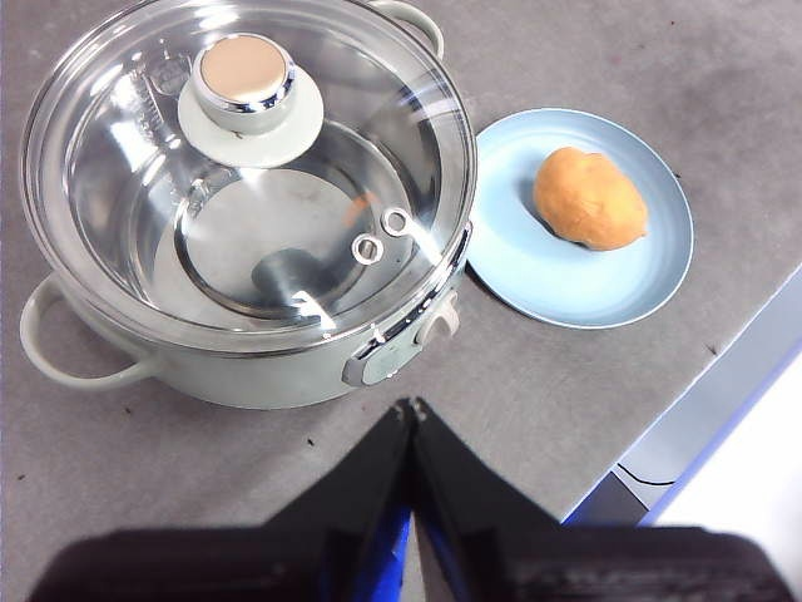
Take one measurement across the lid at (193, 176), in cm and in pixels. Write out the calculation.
Physical span ≈ 23.5 cm
Edges: (24, 176), (474, 176)
Apparent span = 474 − 24 = 450 px
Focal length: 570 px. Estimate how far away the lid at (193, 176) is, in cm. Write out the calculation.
Depth = focal length × physical span / apparent span = 570 × 23.5 / 450 = 29.8 cm
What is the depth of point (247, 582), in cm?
5.2
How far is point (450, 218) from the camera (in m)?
0.317
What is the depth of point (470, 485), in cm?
8.9
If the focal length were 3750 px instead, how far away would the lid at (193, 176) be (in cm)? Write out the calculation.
Depth = focal length × physical span / apparent span = 3750 × 23.5 / 450 = 195.8 cm
